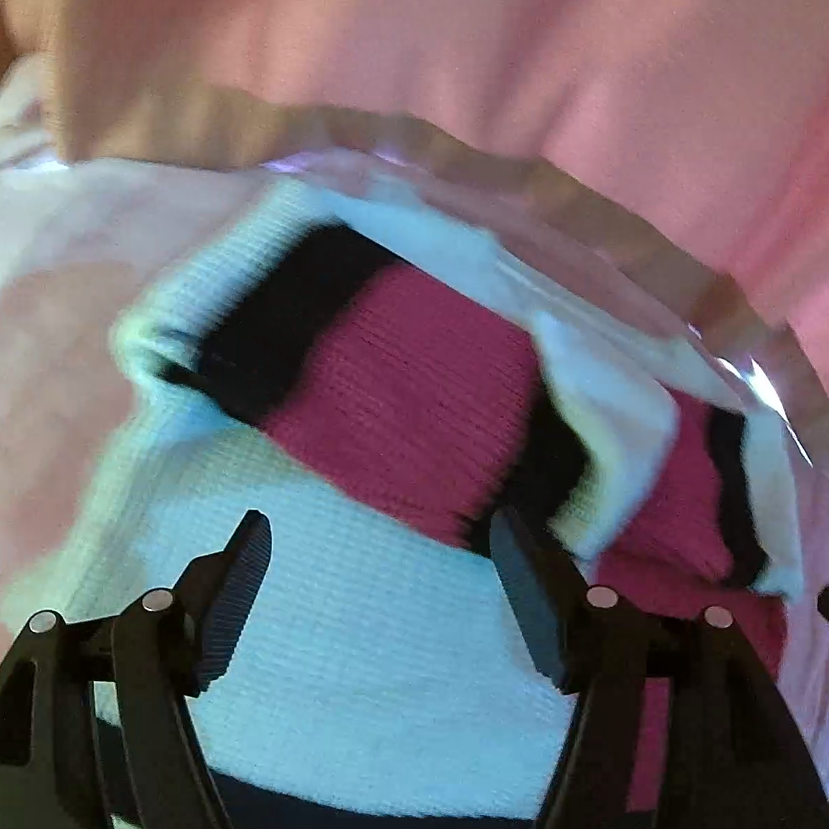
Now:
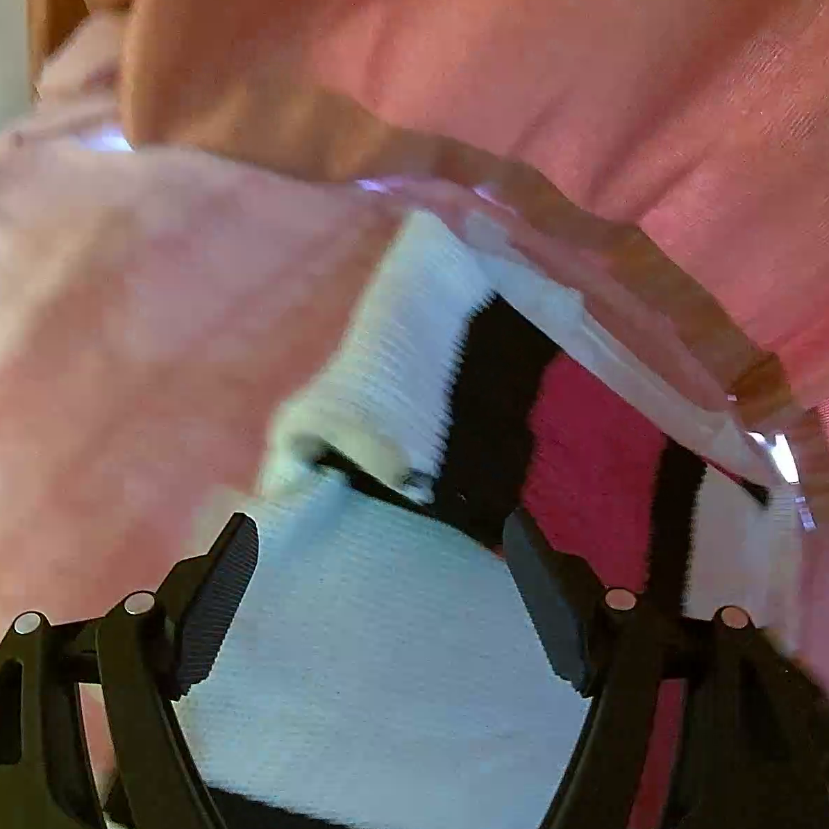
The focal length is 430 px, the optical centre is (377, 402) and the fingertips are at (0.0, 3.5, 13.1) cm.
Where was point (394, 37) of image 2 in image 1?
[267, 22]
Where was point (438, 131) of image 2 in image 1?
[320, 101]
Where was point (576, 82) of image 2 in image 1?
[435, 23]
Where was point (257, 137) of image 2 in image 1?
[167, 138]
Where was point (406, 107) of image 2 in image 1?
[287, 84]
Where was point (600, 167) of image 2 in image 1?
[484, 103]
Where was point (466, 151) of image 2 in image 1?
[352, 115]
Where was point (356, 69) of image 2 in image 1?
[239, 59]
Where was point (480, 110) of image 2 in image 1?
[355, 72]
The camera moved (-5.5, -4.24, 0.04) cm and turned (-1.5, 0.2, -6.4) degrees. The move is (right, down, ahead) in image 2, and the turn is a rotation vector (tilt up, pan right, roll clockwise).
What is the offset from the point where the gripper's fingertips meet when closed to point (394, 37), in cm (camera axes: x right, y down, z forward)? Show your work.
Match in image 1: (267, 22)
Lens distortion: too large to triangulate
Depth by eye ~ 18.6 cm
Right of the camera ~ 1.0 cm
Down from the camera ~ -21.8 cm
Offset = (right, down, depth) - fingertips = (1.0, -21.8, 18.6) - (0.0, 3.5, 13.1) = (1.0, -25.3, 5.5) cm
Is that point where the fingertips would close? no
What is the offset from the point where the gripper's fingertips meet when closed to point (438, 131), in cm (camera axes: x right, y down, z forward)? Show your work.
Match in image 1: (320, 101)
Lens distortion: too large to triangulate
Depth by eye ~ 23.7 cm
Right of the camera ~ 4.0 cm
Down from the camera ~ -17.7 cm
Offset = (right, down, depth) - fingertips = (4.0, -17.7, 23.7) - (0.0, 3.5, 13.1) = (4.0, -21.2, 10.6) cm
Is that point where the fingertips would close? no
